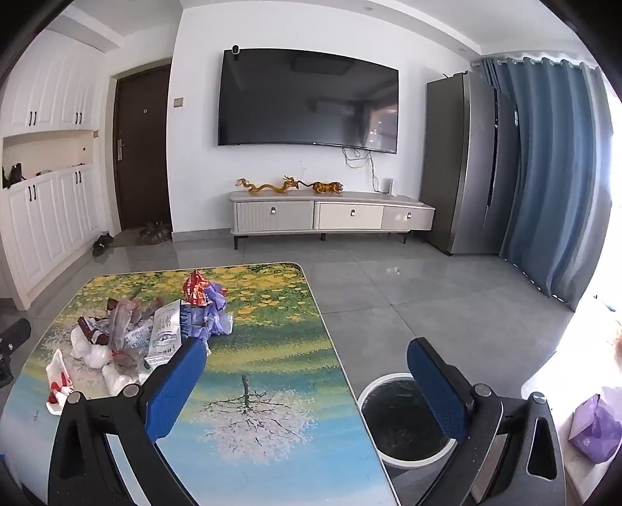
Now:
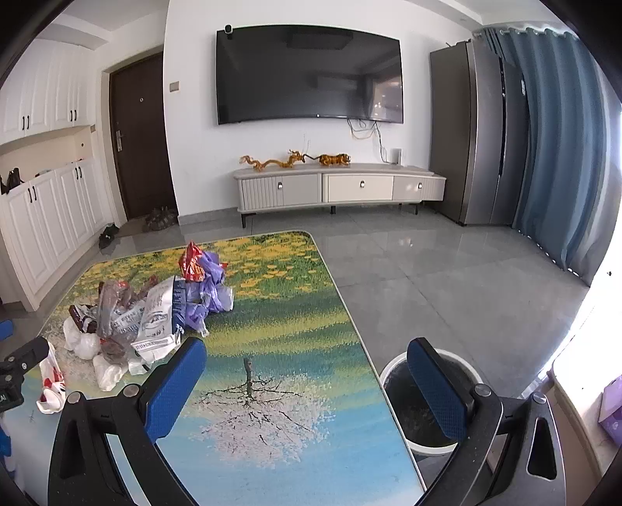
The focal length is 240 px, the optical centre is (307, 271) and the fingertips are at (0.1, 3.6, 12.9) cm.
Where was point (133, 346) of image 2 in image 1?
[146, 361]
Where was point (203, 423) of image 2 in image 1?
[207, 427]
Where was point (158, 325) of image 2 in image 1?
[168, 344]
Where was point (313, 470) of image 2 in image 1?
[300, 467]
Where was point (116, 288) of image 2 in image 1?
[129, 308]
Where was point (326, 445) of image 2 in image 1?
[310, 447]
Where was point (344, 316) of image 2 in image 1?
[328, 343]
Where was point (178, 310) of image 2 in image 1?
[185, 332]
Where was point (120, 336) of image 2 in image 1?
[131, 350]
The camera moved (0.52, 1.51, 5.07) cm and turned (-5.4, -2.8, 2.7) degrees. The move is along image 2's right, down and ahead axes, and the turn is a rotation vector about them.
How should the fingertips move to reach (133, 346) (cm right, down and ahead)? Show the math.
Same point in image 1: (146, 361)
Lens distortion: too large to triangulate
Depth by eye ~ 19.3 cm
Right of the camera ~ -18.1 cm
Down from the camera ~ 7.9 cm
Offset = (right, down, depth) - fingertips = (-18.1, 7.9, 19.3) - (0.1, 3.6, 12.9) = (-18.2, 4.3, 6.4) cm
Between the fingers? no
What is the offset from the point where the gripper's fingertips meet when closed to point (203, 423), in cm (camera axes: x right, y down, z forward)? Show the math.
Same point in image 1: (207, 427)
Lens distortion: large, but it mostly cancels out here
With the camera's turn undone = (207, 427) rotated by (5.4, 2.8, -2.7) degrees = (232, 398)
Parallax in x = 232 - 203 = 29 px
Pixels from centre = 232 - 307 = -75 px
Depth = (focal length * move right - pixels from centre * move ahead) / parallax = (240 * 0.52 - (-75) * 5.07) / 29 = (124.8 - (-380.25)) / 29 = 505.05 / 29 = 17.4 cm
Right of the camera ~ -9.6 cm
Down from the camera ~ 14.0 cm
Offset = (right, down, depth) - fingertips = (-9.6, 14.0, 17.4) - (0.1, 3.6, 12.9) = (-9.7, 10.4, 4.5) cm
Between the fingers? no
